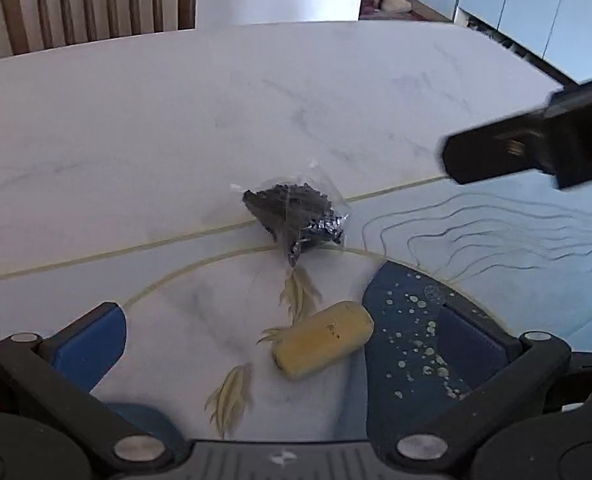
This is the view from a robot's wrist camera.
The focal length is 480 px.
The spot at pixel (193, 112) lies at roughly 0.37 m from the camera.
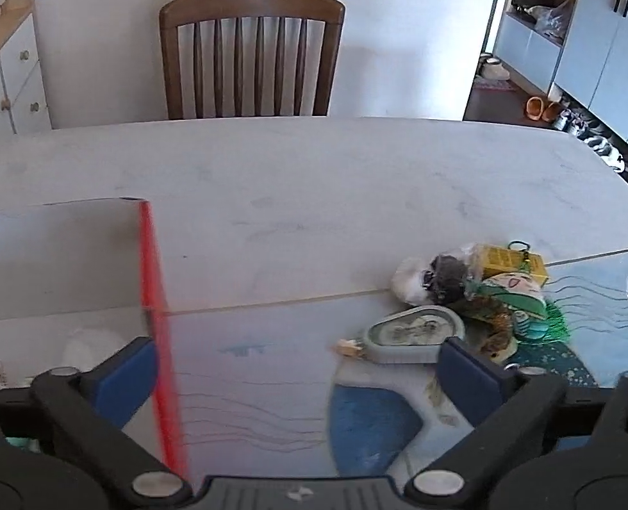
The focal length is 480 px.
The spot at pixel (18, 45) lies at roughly 0.84 m from the camera.
